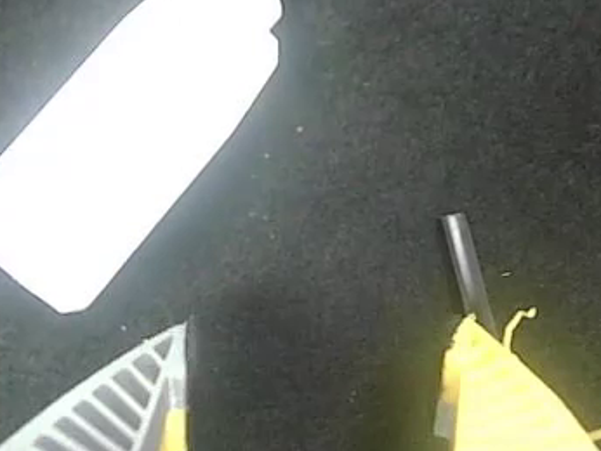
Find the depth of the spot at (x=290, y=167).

The picture puts the spot at (x=290, y=167) at a depth of 13.8 centimetres.

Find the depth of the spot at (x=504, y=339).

The picture puts the spot at (x=504, y=339) at a depth of 15.1 centimetres.

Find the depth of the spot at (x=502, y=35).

The picture puts the spot at (x=502, y=35) at a depth of 14.3 centimetres.

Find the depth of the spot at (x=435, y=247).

The picture puts the spot at (x=435, y=247) at a depth of 14.6 centimetres.

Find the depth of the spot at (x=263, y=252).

The picture puts the spot at (x=263, y=252) at a depth of 14.0 centimetres.

